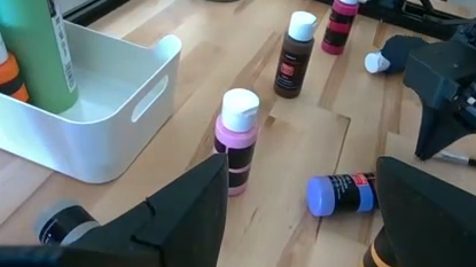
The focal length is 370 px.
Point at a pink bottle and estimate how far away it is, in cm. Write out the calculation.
Location: (238, 139)
Edge pixels: (214, 140), (255, 143)
Span in pixels = √((255 - 214)² + (143 - 140)²) = 41 px
Real span ≈ 3.1 cm
Depth = focal length · real span / span in pixels = 370 · 3.1 / 41 = 28.0 cm
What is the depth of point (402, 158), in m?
0.40
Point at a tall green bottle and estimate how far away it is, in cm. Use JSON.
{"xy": [23, 5], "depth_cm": 28.3}
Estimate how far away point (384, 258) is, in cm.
26.0
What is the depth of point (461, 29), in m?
0.33
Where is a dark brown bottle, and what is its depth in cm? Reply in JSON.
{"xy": [294, 55], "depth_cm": 40.5}
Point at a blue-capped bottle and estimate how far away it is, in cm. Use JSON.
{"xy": [341, 195], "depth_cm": 31.0}
